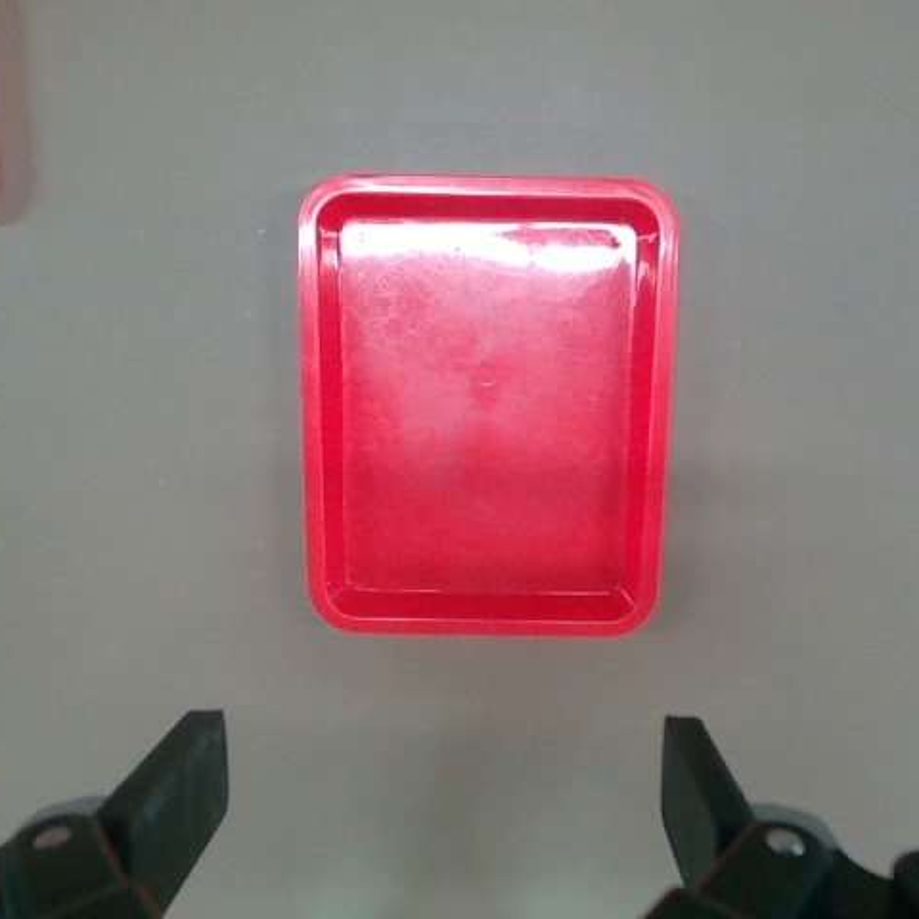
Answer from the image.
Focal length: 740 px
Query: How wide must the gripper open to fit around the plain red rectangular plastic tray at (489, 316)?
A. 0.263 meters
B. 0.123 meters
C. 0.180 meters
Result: A
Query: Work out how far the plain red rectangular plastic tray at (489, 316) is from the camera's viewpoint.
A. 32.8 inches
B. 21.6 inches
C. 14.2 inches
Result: B
